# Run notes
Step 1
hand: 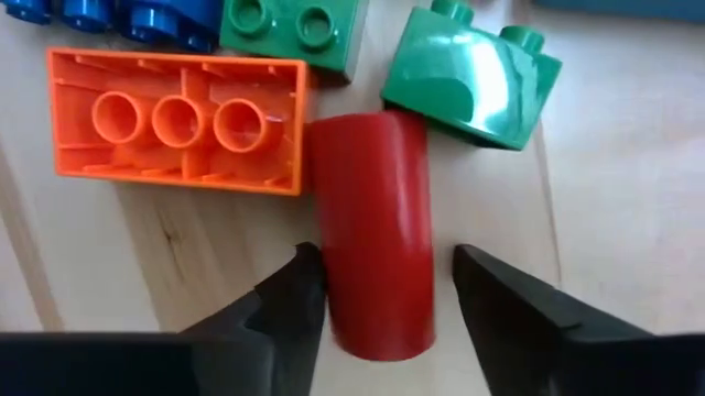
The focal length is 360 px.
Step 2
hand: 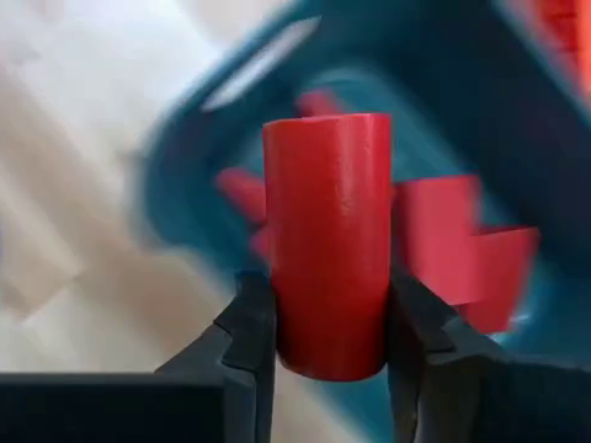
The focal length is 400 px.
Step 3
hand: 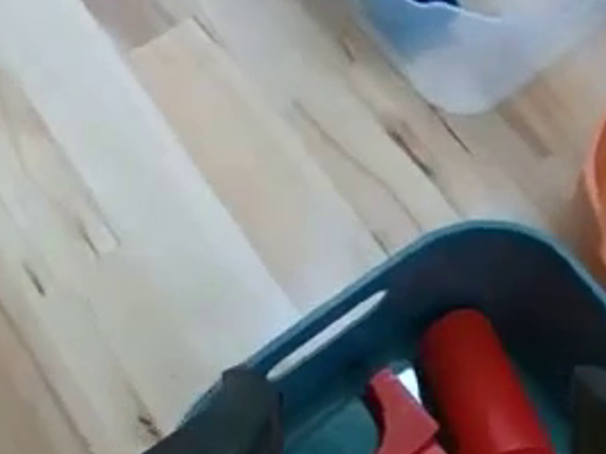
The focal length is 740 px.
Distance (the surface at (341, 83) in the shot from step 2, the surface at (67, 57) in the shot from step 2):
0.142 meters
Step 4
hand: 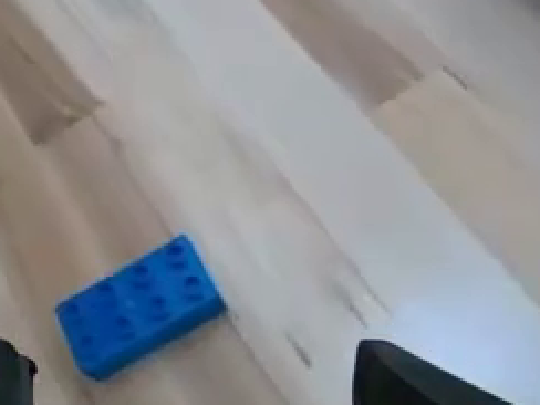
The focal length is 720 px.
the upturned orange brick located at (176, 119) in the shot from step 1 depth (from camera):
0.090 meters
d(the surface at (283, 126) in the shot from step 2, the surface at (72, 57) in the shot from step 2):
0.174 meters
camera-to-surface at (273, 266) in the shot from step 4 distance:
0.306 meters
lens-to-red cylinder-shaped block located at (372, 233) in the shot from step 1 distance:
0.082 meters
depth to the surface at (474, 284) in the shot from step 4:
0.292 meters
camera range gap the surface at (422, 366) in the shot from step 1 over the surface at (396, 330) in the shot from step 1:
0.031 meters
